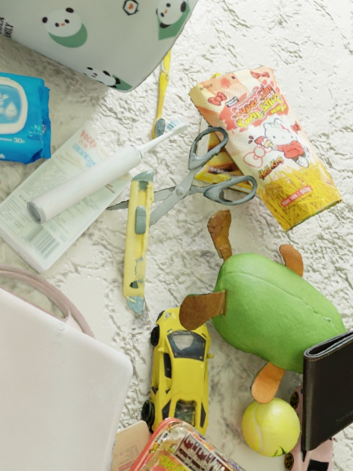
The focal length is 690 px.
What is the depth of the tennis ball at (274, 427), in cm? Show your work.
Edge pixels: (241, 427), (300, 427)
Real size across the view ≈ 6.7 cm
Size in the image = 300 − 241 = 59 px
Depth = focal length × real size ÷ size in the image = 690 × 6.7 ÷ 59 = 78.4 cm
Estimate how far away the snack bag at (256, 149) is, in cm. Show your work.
Edge pixels: (225, 73), (306, 219)
Real size across the view ≈ 20.4 cm
Size in the image = √((306 − 225)² + (219 − 73)²) = 167 px
Depth = focal length × real size ÷ size in the image = 690 × 20.4 ÷ 167 = 84.3 cm
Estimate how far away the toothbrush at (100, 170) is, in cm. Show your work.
Edge pixels: (31, 216), (185, 123)
Real size across the view ≈ 19.9 cm
Size in the image = √((185 − 31)² + (216 − 123)²) = 180 px
Depth = focal length × real size ÷ size in the image = 690 × 19.9 ÷ 180 = 76.3 cm
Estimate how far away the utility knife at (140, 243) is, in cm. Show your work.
Edge pixels: (145, 171), (134, 313)
Real size across the view ≈ 16.2 cm
Size in the image = √((145 − 134)² + (313 − 171)²) = 142 px
Depth = focal length × real size ÷ size in the image = 690 × 16.2 ÷ 142 = 78.7 cm
